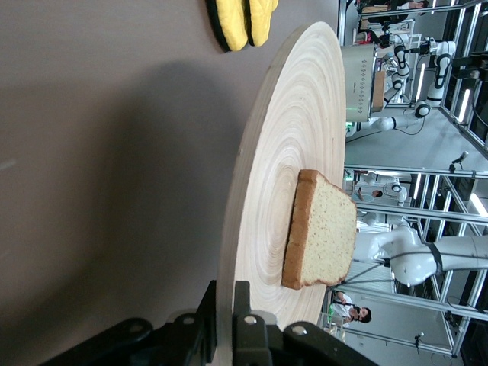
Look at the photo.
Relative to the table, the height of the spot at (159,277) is 0.0 centimetres.
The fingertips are 9.1 centimetres off the table.
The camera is 15.2 centimetres above the table.
